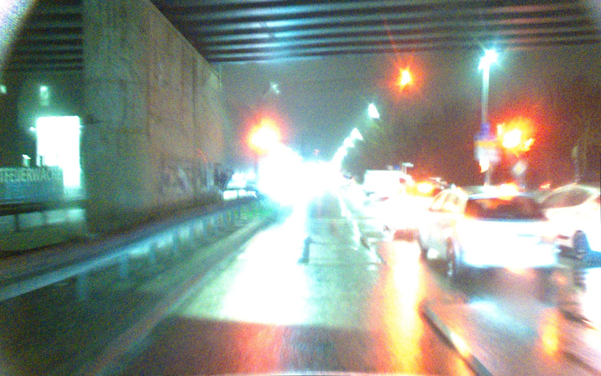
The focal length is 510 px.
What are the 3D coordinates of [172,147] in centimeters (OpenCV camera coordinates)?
(-295, -79, 1120)

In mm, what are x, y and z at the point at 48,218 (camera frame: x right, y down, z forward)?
(-7877, 968, 15468)

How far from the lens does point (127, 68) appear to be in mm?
9257

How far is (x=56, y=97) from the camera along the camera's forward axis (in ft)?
189

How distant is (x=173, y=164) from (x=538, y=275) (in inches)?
299

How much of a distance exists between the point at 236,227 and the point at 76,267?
9.53 metres

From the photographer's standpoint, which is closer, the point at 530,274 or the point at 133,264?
the point at 530,274

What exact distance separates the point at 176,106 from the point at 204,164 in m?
2.95

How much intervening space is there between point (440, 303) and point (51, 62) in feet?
50.7

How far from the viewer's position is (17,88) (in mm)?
58160

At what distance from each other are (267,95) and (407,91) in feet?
21.0

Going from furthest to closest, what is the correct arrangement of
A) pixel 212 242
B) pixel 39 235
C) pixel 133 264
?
pixel 39 235
pixel 212 242
pixel 133 264

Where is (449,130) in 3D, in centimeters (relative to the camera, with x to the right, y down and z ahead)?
(1153, -413, 4054)

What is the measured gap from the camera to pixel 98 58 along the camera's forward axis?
921 centimetres

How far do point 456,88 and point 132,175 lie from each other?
1374 inches

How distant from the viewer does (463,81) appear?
3991cm

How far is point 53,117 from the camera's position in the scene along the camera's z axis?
191 ft

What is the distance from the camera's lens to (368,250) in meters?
10.8

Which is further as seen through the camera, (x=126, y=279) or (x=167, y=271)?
(x=167, y=271)

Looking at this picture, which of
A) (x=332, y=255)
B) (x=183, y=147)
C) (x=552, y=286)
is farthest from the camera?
(x=183, y=147)

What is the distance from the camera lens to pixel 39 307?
5.43 meters

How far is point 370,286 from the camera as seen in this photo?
292 inches

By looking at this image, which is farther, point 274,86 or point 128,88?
point 274,86
